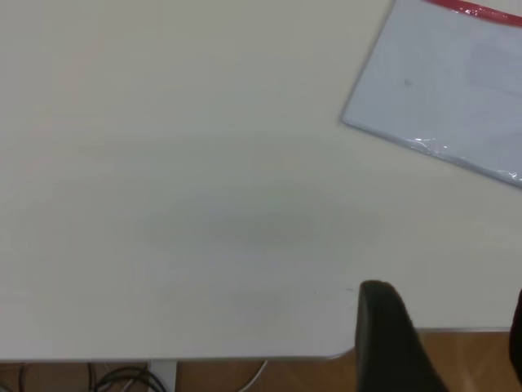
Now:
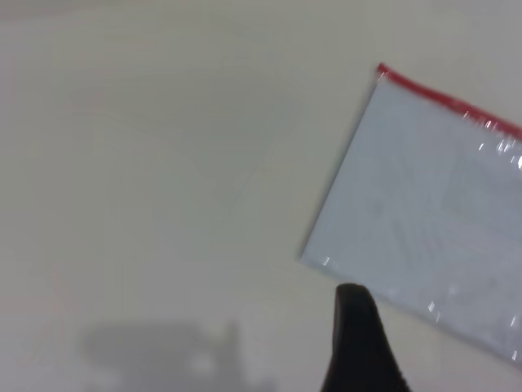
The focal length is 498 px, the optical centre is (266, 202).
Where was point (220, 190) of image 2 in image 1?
[267, 76]
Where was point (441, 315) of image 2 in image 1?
[472, 164]
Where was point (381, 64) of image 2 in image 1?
out of view
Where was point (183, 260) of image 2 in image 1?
[238, 126]
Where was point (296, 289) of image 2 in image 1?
[337, 146]
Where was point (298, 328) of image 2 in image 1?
[341, 175]
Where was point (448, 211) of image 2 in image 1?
[470, 86]
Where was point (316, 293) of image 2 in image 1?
[355, 149]
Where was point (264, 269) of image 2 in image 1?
[308, 132]
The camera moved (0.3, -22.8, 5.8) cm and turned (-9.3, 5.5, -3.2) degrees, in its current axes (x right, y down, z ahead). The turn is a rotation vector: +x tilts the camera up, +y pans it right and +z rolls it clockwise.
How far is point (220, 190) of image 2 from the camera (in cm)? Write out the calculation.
Match in image 1: (267, 76)
Lens distortion: small
With the camera's turn undone = (267, 76) rotated by (9.3, -5.5, 3.2) degrees = (227, -16)
Disparity in y = -16 - 190 = -206 px
Pixels from centre = -16 - 202 = -218 px
Depth = (focal length * move down - pixels from centre * move ahead) / disparity = (498 * (-22.8) - (-218) * 5.8) / (-206) = (-11354.4 - (-1264.4)) / (-206) = -10090 / (-206) = 49.0 cm
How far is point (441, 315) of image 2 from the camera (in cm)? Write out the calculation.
Match in image 1: (472, 164)
Lens distortion: small
With the camera's turn undone = (472, 164) rotated by (9.3, -5.5, 3.2) degrees = (426, 94)
Disparity in y = 94 - 315 = -221 px
Pixels from centre = 94 - 202 = -108 px
Depth = (focal length * move down - pixels from centre * move ahead) / disparity = (498 * (-22.8) - (-108) * 5.8) / (-221) = (-11354.4 - (-626.4)) / (-221) = -10728 / (-221) = 48.5 cm
